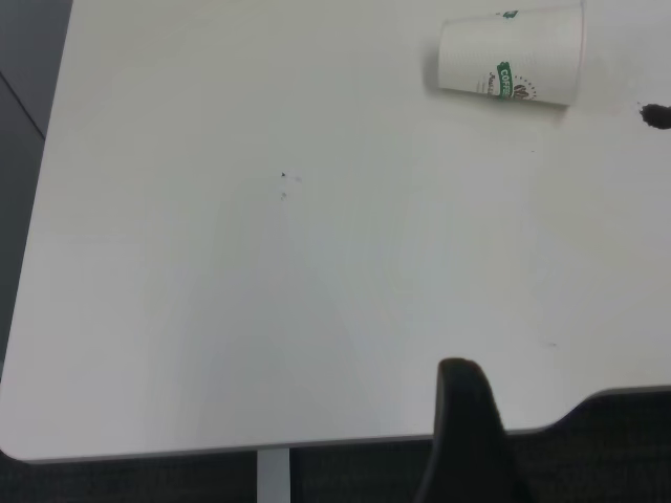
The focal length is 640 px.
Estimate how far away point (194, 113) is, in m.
0.601
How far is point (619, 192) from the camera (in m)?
0.552
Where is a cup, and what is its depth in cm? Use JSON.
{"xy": [514, 55], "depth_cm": 55.1}
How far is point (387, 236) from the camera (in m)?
0.537
